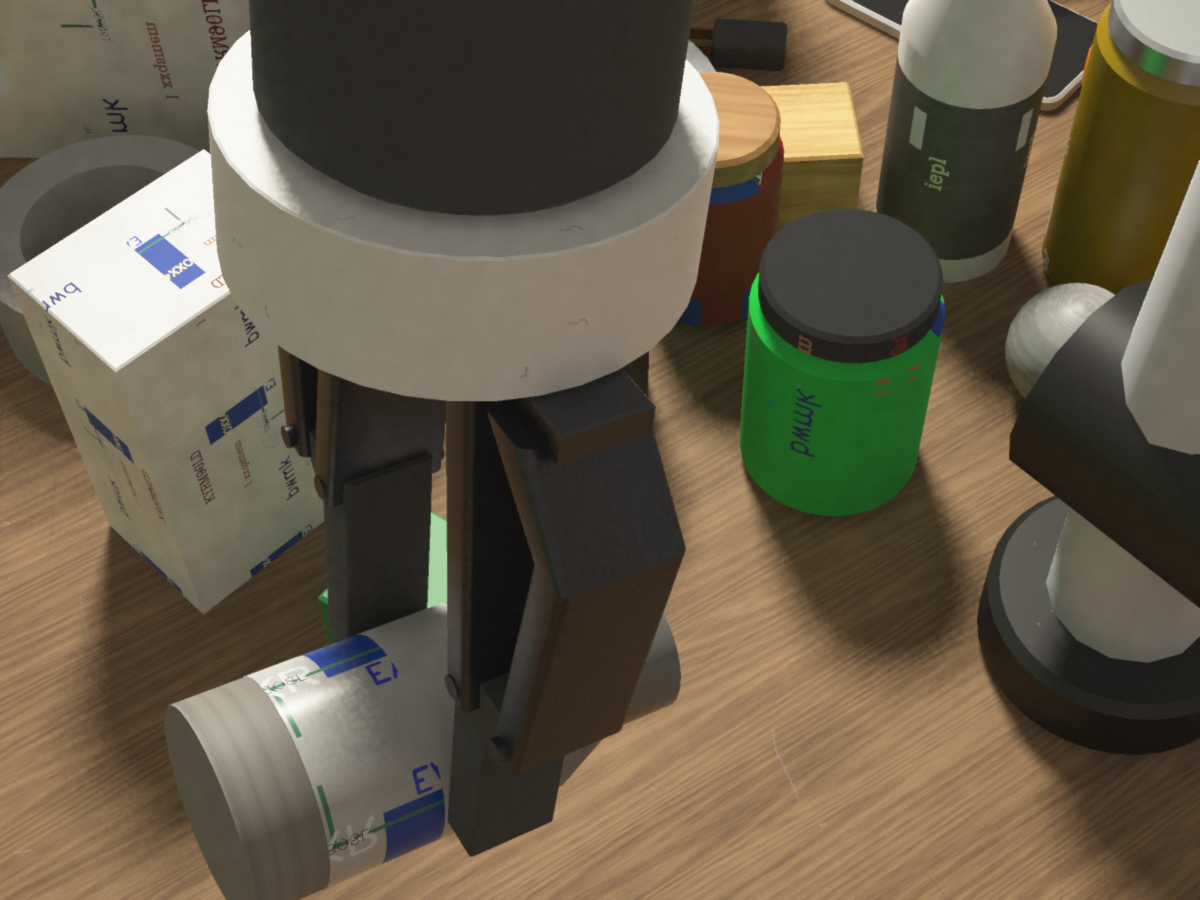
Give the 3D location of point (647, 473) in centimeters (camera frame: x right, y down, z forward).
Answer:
(0.7, 0.3, 26.5)

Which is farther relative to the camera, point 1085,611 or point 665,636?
point 1085,611

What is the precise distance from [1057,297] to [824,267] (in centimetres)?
12.4

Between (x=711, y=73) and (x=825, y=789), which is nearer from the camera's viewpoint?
(x=825, y=789)

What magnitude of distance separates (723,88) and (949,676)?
25.9 centimetres

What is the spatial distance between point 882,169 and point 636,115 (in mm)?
597

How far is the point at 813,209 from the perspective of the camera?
0.839m

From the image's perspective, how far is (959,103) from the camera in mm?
750

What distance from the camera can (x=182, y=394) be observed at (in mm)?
644

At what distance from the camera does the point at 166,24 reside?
824 mm

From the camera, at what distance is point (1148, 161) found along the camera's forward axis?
738mm

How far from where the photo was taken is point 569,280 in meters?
0.243

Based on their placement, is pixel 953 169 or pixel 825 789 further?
pixel 953 169

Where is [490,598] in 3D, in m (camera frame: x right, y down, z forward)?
(-0.018, 0.024, 0.294)

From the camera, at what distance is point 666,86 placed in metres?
0.245

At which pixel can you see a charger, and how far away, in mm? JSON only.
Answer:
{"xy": [744, 44], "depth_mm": 909}

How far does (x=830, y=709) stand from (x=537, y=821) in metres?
0.375

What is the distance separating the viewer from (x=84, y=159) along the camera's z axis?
82.4 cm
